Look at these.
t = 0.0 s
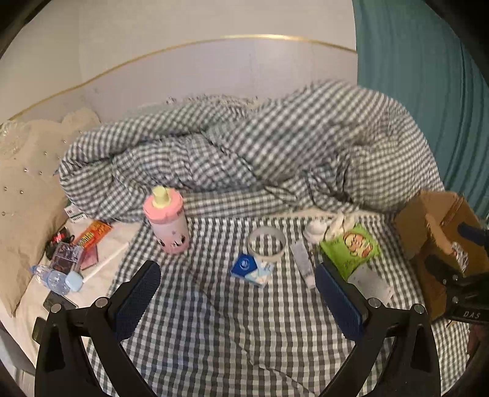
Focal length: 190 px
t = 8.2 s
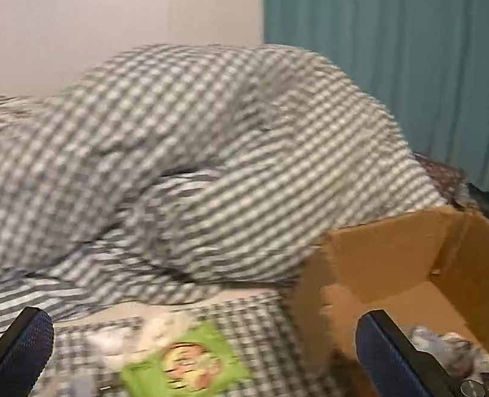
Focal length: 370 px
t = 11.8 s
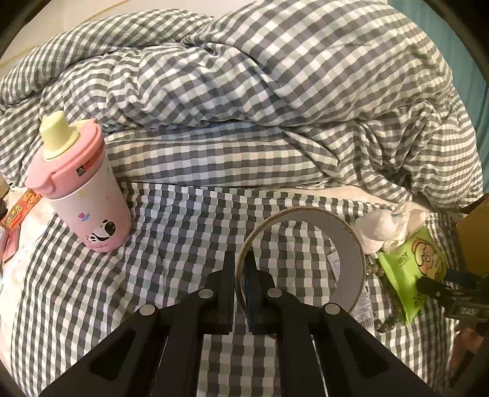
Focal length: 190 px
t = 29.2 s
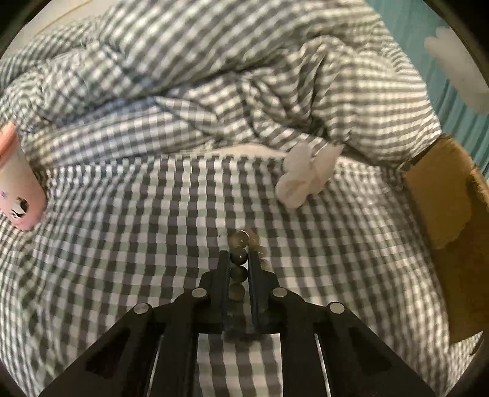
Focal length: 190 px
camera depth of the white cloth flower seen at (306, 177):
185 millimeters
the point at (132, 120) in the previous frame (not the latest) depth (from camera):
190 millimeters
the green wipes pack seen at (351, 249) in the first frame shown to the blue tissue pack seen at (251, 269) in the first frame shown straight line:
222 millimeters
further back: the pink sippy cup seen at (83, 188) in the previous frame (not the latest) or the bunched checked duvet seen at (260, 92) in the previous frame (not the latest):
the bunched checked duvet
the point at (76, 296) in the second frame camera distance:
473 millimeters
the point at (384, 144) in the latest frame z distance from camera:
216 millimeters
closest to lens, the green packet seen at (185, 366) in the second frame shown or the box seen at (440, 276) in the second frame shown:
the green packet
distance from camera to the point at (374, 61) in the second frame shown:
1563 millimeters
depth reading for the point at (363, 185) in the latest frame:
239 millimeters
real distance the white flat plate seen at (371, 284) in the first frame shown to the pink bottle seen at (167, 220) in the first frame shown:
431 millimeters
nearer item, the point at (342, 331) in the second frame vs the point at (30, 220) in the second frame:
the point at (342, 331) in the second frame
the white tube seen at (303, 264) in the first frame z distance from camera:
362 millimeters
